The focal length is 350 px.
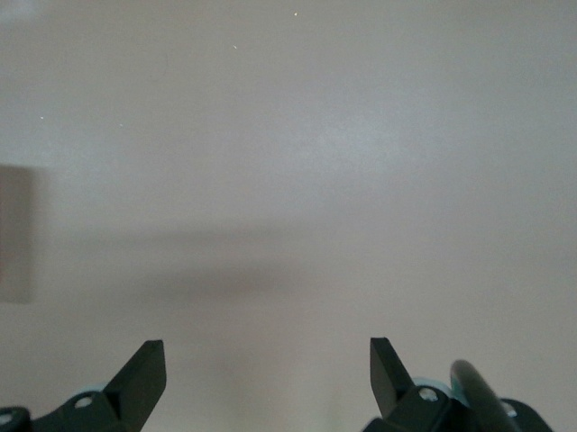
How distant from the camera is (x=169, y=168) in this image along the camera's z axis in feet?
2.02

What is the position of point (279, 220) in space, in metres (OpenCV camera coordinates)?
(-0.019, 0.006, 0.623)

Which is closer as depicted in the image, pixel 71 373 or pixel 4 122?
pixel 4 122

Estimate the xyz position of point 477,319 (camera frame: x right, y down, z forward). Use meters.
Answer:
(0.343, 0.187, 0.636)

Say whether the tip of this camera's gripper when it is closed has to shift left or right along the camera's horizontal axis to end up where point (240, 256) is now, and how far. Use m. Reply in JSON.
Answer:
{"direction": "left", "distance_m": 0.080}

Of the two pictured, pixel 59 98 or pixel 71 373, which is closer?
pixel 59 98

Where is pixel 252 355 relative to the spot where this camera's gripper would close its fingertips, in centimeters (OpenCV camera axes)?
(-6.0, 20.0, 48.8)

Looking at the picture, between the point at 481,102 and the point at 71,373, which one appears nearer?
the point at 481,102

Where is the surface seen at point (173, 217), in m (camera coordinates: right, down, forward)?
(-0.211, 0.000, 0.626)

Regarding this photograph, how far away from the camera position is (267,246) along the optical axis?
628mm

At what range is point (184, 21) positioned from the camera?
58.9 cm

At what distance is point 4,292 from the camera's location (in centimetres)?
64.6

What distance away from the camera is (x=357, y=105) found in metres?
0.60

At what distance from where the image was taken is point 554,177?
0.60 metres

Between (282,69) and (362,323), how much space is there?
0.47m

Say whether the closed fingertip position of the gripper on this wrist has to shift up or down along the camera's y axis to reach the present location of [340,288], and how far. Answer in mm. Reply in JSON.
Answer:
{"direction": "down", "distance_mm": 70}

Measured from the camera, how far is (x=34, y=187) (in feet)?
2.04

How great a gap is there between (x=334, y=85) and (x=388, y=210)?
0.24 meters

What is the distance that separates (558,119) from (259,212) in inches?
21.34

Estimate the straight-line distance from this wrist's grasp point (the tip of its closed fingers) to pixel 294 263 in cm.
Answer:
46.8

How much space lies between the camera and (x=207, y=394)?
661 mm

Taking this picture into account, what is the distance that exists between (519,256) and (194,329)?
0.61 meters

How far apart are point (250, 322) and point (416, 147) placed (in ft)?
1.43

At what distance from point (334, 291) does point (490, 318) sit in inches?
11.49

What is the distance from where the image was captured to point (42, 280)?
642mm
